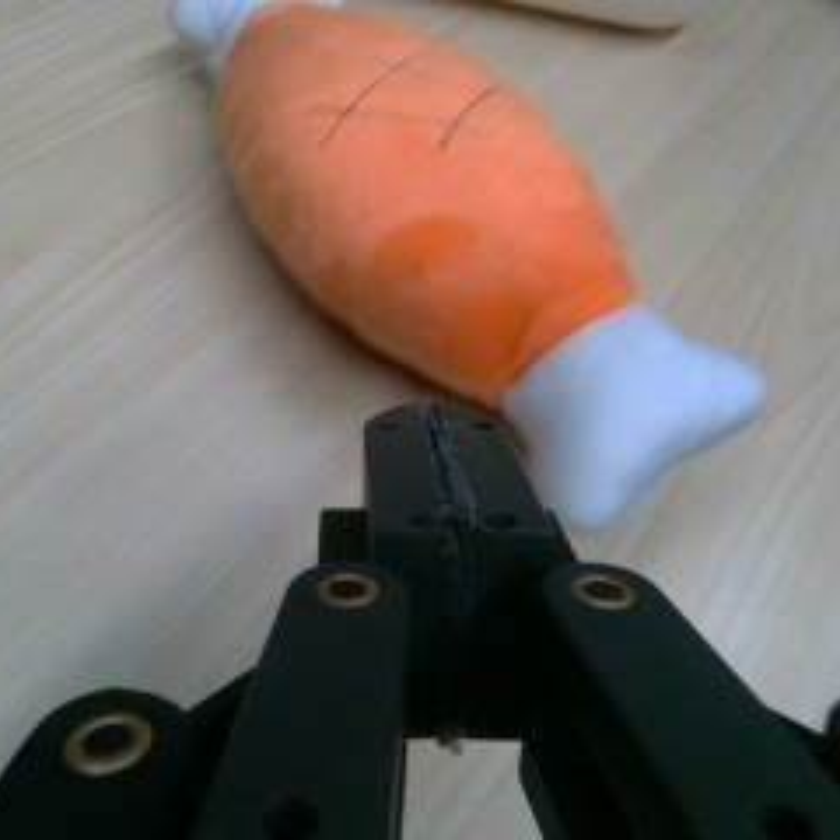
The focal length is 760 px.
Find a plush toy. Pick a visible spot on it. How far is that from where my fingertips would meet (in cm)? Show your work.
Where the fingertips would meet: at (425, 470), depth ≈ 11.4 cm
Plush toy: at (418, 194), depth ≈ 15.3 cm
Forward = object depth - fingertip depth = 15.3 - 11.4 = 3.9 cm
Right of the fingertips ≈ 0.2 cm
Down from the fingertips ≈ -5.3 cm
Total distance = sqrt(forward^2 + right^2 + down^2) = sqrt(3.9^2 + 0.2^2 + (-5.3)^2) = 6.6 cm
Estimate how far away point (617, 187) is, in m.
0.237
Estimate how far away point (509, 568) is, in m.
0.078
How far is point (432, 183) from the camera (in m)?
0.154
